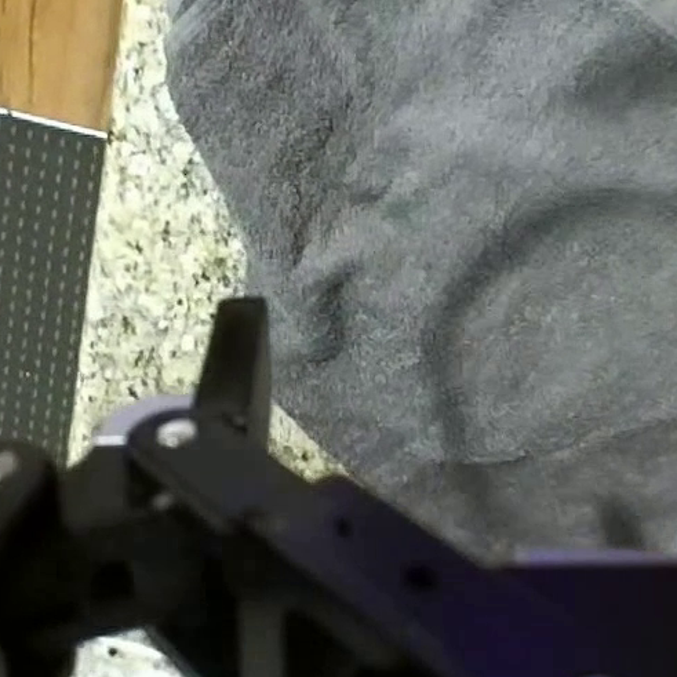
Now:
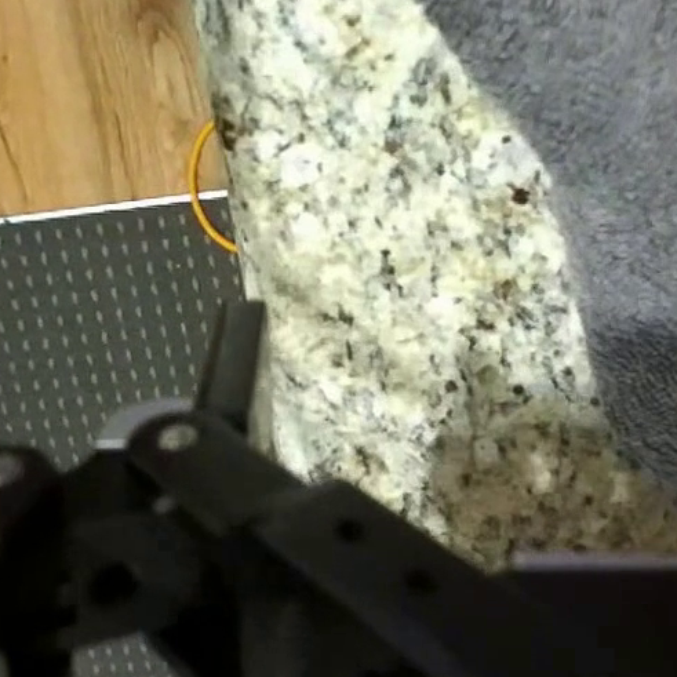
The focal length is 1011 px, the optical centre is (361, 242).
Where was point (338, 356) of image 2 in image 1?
[129, 266]
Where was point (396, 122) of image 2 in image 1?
[190, 161]
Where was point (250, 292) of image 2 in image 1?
[100, 219]
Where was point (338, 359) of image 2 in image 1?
[128, 267]
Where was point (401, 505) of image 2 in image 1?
[137, 354]
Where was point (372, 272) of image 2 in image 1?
[158, 230]
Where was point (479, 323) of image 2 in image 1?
[202, 274]
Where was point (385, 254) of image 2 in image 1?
[167, 223]
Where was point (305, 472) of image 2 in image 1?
[94, 320]
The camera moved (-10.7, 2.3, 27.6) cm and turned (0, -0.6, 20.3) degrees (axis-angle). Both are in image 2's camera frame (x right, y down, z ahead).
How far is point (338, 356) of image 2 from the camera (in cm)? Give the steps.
Same point in image 1: (129, 266)
Lens distortion: small
With the camera's turn undone = (129, 266) rotated by (0, 0.6, -20.3) degrees = (163, 343)
Shift in x = 163 - 338 = -175 px
Pixels from centre = 163 - 361 = -198 px
Depth = (focal length * move right - pixels from centre * move ahead) / shift = (1011 * (-10.7) - (-198) * 27.6) / (-175) = (-10817.7 - (-5464.8)) / (-175) = -5352.9 / (-175) = 30.6 cm
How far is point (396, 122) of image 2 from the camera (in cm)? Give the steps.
Same point in image 1: (190, 161)
Lens distortion: small
With the camera's turn undone = (190, 161) rotated by (0, 0.6, -20.3) degrees = (183, 224)
Shift in x = 183 - 396 = -213 px
Pixels from centre = 183 - 361 = -178 px
Depth = (focal length * move right - pixels from centre * move ahead) / shift = (1011 * (-10.7) - (-178) * 27.6) / (-213) = (-10817.7 - (-4912.8)) / (-213) = -5904.9 / (-213) = 27.7 cm
